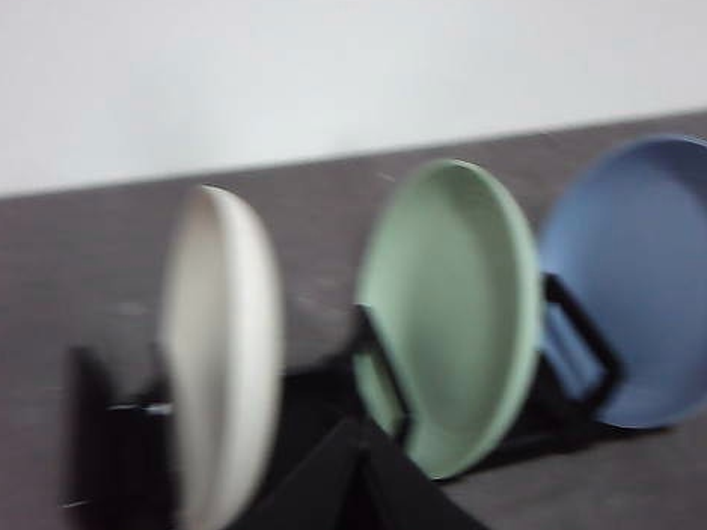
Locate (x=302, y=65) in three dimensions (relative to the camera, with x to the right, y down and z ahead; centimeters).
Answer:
(-5.2, -20.4, 71.7)

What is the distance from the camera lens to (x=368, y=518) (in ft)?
0.35

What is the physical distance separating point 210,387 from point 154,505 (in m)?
0.09

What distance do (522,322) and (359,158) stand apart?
1.565ft

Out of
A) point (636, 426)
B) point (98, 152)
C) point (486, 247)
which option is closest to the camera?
point (486, 247)

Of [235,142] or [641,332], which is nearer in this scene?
[641,332]

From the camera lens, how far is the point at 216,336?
0.41m

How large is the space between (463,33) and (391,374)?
1.485 ft

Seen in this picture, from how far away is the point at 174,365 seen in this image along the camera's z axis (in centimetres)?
44.8

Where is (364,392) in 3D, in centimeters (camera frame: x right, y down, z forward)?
(0.8, 9.3, 49.4)

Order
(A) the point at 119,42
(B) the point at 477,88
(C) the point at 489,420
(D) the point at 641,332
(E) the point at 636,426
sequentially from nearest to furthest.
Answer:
(C) the point at 489,420 → (E) the point at 636,426 → (D) the point at 641,332 → (A) the point at 119,42 → (B) the point at 477,88

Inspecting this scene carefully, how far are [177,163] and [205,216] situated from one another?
0.36m

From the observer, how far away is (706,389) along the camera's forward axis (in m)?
0.44

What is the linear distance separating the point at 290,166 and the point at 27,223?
0.903 ft

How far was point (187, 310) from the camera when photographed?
450mm

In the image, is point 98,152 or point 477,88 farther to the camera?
point 477,88

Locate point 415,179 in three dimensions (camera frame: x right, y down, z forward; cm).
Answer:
(4.2, -5.7, 46.6)

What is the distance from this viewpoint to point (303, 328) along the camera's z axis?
57.7 cm

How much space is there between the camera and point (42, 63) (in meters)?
0.64

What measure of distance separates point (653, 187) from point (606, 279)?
0.08 m

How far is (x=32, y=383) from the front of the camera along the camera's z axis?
52.0 cm

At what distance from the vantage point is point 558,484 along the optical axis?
46.5 cm

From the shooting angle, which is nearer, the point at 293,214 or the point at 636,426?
the point at 636,426
